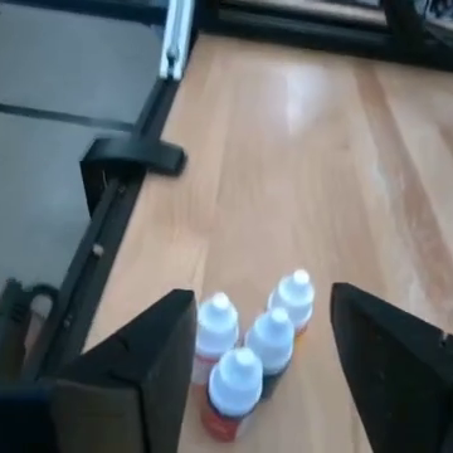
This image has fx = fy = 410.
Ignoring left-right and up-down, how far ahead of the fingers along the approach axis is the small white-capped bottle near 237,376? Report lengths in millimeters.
around 9 millimeters
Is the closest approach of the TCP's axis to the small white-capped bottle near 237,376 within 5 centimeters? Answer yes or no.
yes
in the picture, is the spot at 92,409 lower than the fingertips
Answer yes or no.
yes
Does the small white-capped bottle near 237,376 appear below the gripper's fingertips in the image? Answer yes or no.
yes
